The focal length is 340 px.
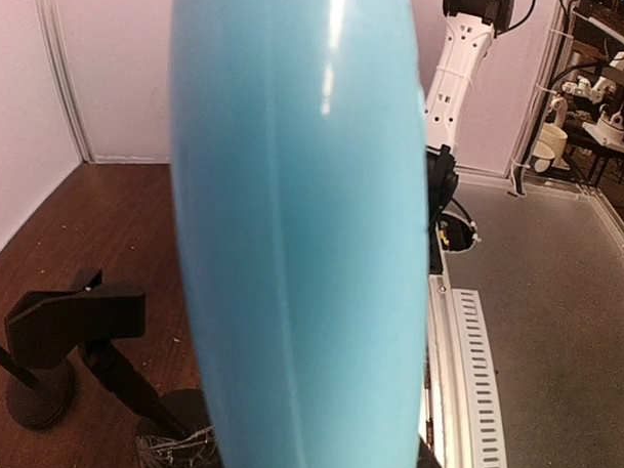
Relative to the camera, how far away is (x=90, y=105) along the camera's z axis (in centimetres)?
67.6

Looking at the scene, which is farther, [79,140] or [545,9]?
[79,140]

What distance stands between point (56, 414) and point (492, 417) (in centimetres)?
48.5

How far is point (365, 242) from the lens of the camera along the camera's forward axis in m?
0.053

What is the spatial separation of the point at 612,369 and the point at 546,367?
119 mm

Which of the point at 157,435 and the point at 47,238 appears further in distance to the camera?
the point at 47,238

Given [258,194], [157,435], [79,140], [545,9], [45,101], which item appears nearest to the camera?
[258,194]

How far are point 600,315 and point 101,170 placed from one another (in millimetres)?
1000

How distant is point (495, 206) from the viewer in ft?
1.899

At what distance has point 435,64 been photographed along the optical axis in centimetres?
54.6

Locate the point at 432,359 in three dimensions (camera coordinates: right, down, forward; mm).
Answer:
(138, 144, 360)

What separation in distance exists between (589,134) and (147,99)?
1.326 metres

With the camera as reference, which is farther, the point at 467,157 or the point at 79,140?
the point at 79,140

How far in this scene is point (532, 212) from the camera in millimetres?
570

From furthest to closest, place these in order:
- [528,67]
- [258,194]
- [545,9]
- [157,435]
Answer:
1. [528,67]
2. [545,9]
3. [157,435]
4. [258,194]

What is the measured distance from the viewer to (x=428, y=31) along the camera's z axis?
0.509 metres

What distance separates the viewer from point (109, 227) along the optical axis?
0.532 m

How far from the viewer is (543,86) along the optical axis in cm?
50.5

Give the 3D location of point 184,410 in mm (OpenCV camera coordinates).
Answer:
(-133, 181, 309)

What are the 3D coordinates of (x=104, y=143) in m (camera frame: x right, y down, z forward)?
(-0.524, -0.229, 0.742)

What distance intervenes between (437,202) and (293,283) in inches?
16.41

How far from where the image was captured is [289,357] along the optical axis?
5.2cm

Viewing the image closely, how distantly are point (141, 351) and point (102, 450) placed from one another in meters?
0.129
